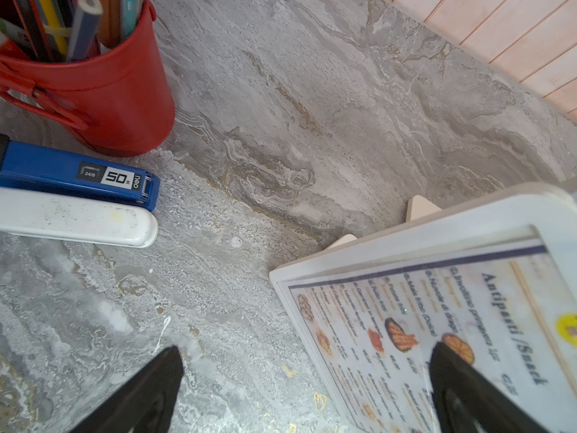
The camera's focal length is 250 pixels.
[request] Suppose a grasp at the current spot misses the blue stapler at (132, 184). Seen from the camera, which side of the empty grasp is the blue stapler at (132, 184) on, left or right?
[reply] left
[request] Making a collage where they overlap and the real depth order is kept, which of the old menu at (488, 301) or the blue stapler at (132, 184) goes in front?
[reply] the old menu
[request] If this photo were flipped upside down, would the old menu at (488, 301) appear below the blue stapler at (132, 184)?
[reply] no
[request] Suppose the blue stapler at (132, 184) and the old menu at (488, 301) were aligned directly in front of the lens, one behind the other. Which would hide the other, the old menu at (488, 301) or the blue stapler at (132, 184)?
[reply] the old menu
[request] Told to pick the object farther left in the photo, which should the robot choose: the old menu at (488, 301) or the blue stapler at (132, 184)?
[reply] the blue stapler
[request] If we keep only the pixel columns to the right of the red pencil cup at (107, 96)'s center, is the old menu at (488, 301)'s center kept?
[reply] yes
